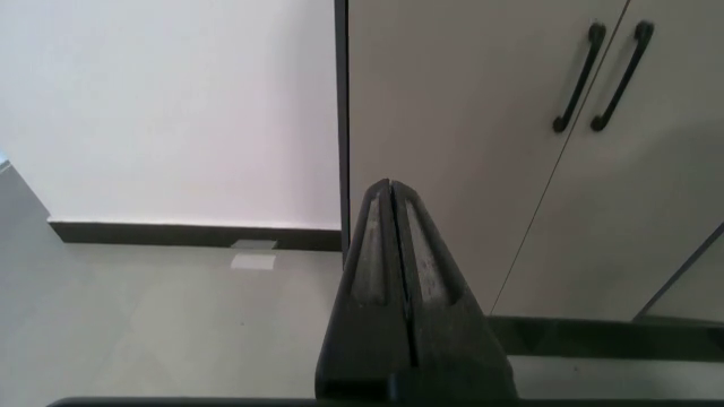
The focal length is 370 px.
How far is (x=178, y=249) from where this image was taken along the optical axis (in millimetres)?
490

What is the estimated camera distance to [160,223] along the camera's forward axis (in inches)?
18.47

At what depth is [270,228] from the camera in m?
0.47

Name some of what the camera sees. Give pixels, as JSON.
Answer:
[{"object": "floor", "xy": [147, 328]}, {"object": "wall", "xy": [169, 102]}]

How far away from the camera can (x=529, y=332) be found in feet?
1.33

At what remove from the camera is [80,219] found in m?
0.47
